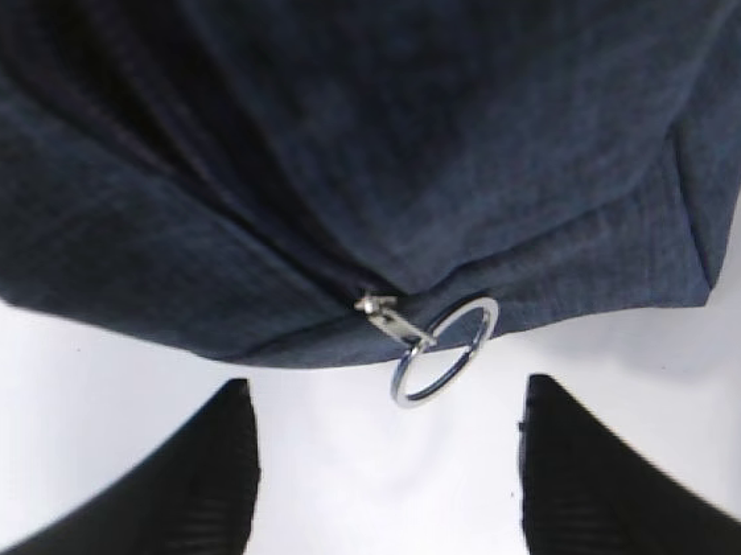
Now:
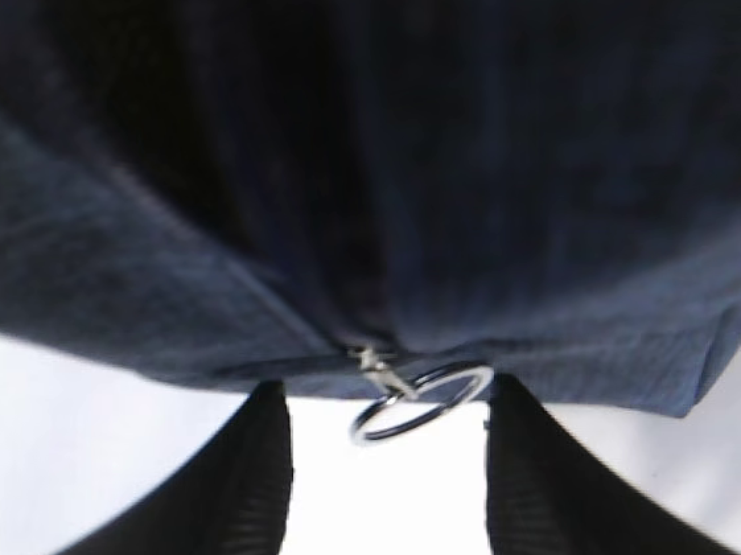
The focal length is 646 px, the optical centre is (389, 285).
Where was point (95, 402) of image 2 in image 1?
[176, 397]
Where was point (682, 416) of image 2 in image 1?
[703, 304]
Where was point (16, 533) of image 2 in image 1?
hidden
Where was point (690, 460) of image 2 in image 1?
[717, 350]
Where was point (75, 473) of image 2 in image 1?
hidden
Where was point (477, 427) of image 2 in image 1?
[513, 357]
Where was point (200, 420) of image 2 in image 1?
[267, 397]
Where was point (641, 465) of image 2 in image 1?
[671, 363]
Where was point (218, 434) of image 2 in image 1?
on the gripper
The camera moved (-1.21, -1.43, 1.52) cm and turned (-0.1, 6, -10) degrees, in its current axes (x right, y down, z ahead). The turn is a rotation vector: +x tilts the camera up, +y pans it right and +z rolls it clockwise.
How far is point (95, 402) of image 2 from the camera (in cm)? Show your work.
Match in image 1: (176, 397)
Lens distortion: small
Without the rotation = (176, 397) rotated by (0.1, -6, 10) degrees = (81, 354)
Parallax in y = 354 - 402 = -48 px
Pixels from centre = 354 - 285 = 69 px
Depth = (focal length × move down - pixels from centre × move ahead) / parallax = (646 × (-1.43) - 69 × 1.52) / (-48) = (-923.78 - 104.88) / (-48) = -1028.66 / (-48) = 21.4 cm
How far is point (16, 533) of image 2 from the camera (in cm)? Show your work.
Match in image 1: hidden, so can't triangulate
Depth by eye ≈ 21.8 cm
